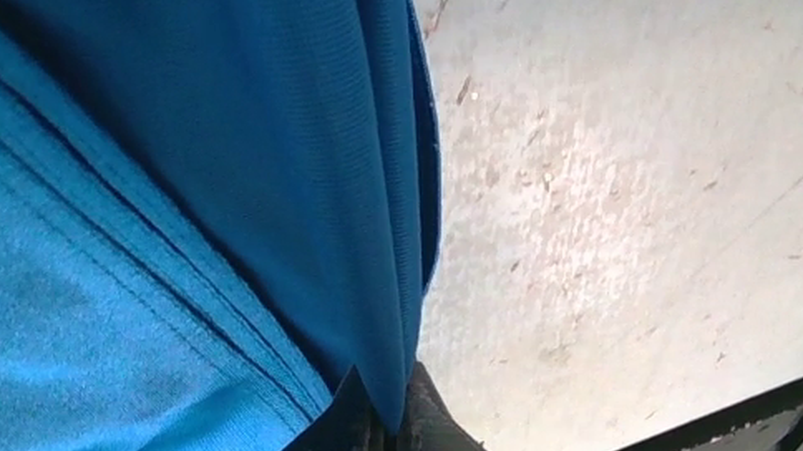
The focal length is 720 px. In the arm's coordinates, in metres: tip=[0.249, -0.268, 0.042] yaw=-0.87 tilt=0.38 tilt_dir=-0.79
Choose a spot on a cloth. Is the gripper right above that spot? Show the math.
Cloth: at (70, 145)
Spot straight below the gripper: (348, 272)
Offset right in the picture ≈ -0.046 m
Offset up in the picture ≈ 0.051 m
Picture right, in the arm's axes = (cos(yaw), sin(yaw)) = (cos(-0.87), sin(-0.87)) = (0.645, -0.764)
Picture up, in the arm's axes = (-sin(yaw), cos(yaw)) = (0.764, 0.645)
Move = offset right × picture right + offset up × picture up = -0.046 × (0.645, -0.764) + 0.051 × (0.764, 0.645) = (0.009, 0.068) m
New position = tip + move = (0.249, -0.268) + (0.009, 0.068) = (0.258, -0.200) m
Length of the move = √(0.009² + 0.068²) = 0.069 m
Lined up (within 0.02 m)? 0.069 ≥ 0.02, so no
